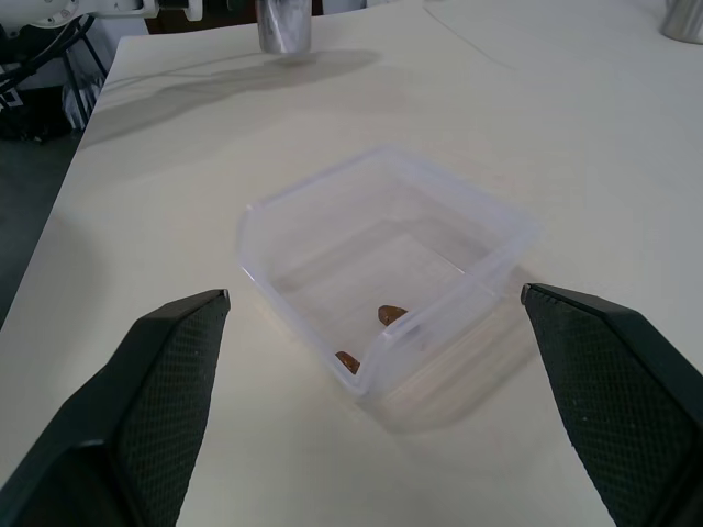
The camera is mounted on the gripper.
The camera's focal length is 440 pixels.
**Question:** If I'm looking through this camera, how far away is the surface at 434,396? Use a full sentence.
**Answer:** From the lens, the surface at 434,396 is about 7.2 inches away.

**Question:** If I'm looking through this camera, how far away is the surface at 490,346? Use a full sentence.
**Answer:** From the lens, the surface at 490,346 is about 7.8 inches away.

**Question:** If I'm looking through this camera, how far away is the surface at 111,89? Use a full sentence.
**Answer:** From the lens, the surface at 111,89 is about 17.3 inches away.

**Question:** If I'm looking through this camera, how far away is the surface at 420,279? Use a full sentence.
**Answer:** From the lens, the surface at 420,279 is about 9.3 inches away.

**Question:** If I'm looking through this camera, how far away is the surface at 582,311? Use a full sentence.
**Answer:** From the lens, the surface at 582,311 is about 3.2 inches away.

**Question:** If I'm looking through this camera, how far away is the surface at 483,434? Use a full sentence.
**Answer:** From the lens, the surface at 483,434 is about 6.6 inches away.

